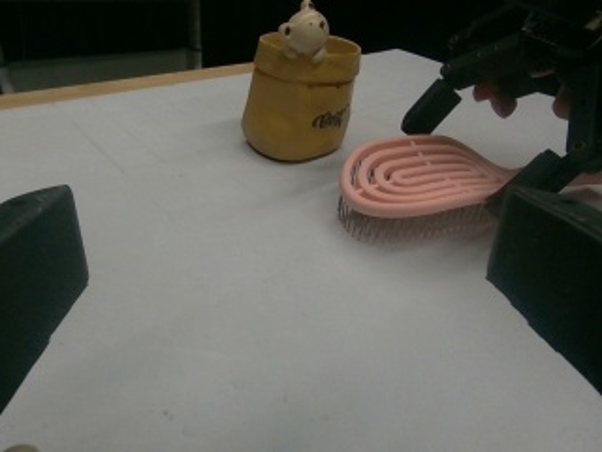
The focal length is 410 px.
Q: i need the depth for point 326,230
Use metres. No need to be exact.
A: 0.24 m.
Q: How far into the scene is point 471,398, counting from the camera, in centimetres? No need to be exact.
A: 16 cm.
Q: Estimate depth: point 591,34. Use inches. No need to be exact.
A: 8 in.
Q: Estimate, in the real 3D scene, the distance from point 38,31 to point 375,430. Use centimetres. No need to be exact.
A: 171 cm.
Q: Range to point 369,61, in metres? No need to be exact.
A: 0.60 m.
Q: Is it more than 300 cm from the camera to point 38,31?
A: No.
